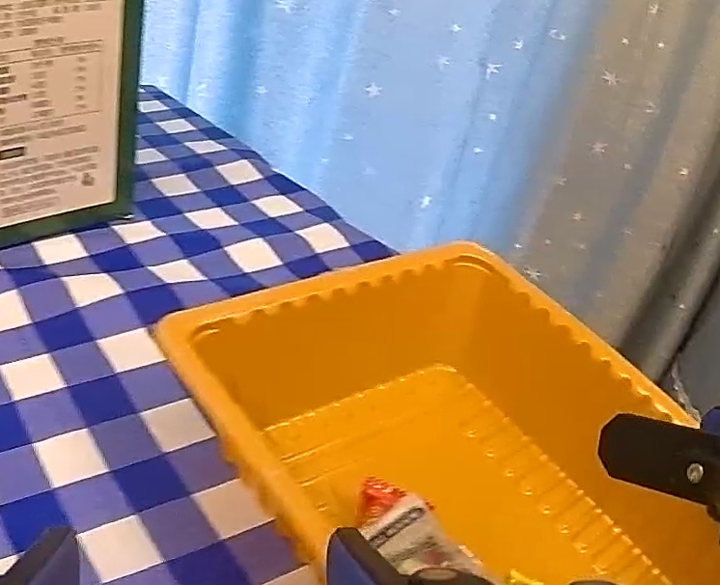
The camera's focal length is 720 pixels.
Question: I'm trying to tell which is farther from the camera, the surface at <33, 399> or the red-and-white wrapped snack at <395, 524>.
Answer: the surface at <33, 399>

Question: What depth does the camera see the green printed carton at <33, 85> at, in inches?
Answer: 14.4 inches

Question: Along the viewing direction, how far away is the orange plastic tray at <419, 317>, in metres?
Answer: 0.394 metres

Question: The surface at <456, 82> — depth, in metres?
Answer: 0.866 metres

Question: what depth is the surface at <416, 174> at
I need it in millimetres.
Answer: 928 millimetres

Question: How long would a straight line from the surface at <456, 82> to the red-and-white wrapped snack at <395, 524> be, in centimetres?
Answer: 69.7 centimetres

